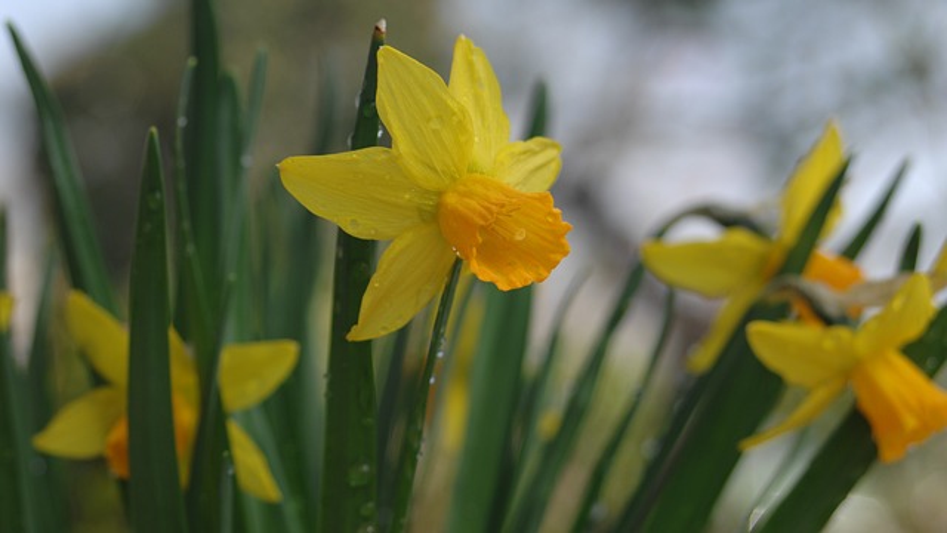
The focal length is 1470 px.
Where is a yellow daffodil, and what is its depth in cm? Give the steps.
Position in the image: (440, 188)
Endpoints: (407, 322), (460, 37)
Size in the image = sqrt((460 - 407)^2 + (322 - 37)^2) = 290 px
Physical size ≈ 5.5 cm
Depth = focal length * physical size / size in the image = 1470 * 5.5 / 290 = 27.9 cm
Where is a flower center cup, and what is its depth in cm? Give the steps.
Position in the image: (503, 231)
Endpoints: (441, 197), (561, 259)
Size in the image = sqrt((561 - 441)^2 + (259 - 197)^2) = 135 px
Physical size ≈ 2.6 cm
Depth = focal length * physical size / size in the image = 1470 * 2.6 / 135 = 28.3 cm
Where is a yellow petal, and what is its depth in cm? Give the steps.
Position in the image: (358, 191)
Endpoints: (280, 171), (434, 210)
Size in the image = sqrt((434 - 280)^2 + (210 - 171)^2) = 159 px
Physical size ≈ 3.0 cm
Depth = focal length * physical size / size in the image = 1470 * 3.0 / 159 = 27.7 cm
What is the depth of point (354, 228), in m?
0.274
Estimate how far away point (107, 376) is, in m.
0.354
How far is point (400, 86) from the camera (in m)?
0.276
